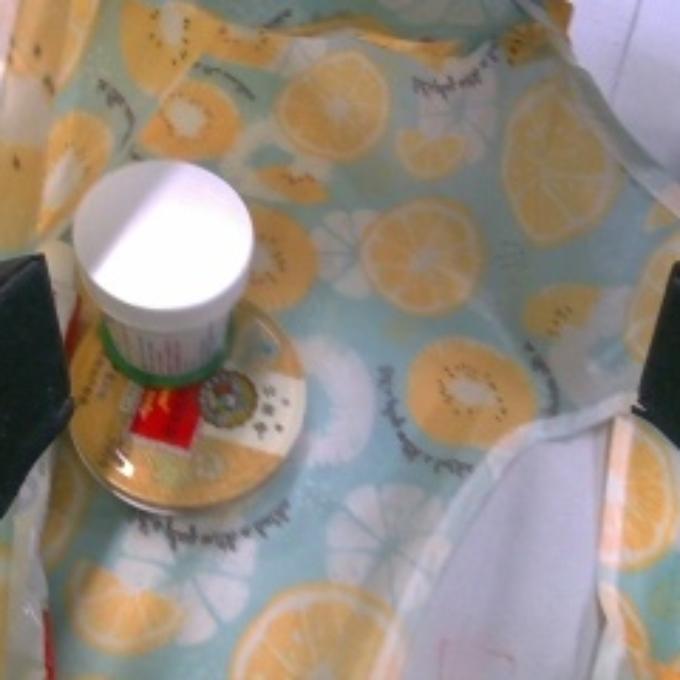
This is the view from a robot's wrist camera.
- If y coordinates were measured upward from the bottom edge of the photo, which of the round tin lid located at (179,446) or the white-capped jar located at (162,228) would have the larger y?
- the white-capped jar
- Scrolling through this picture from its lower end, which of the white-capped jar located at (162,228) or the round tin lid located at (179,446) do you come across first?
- the round tin lid
